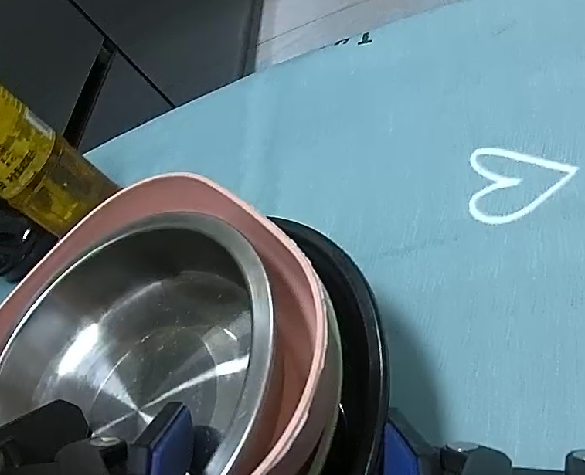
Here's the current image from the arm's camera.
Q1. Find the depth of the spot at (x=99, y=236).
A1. 7.8 inches.

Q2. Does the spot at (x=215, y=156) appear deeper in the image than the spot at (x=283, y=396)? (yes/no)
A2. Yes.

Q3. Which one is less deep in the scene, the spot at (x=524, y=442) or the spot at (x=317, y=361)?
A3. The spot at (x=317, y=361).

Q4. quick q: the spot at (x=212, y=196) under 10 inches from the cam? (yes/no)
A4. Yes.

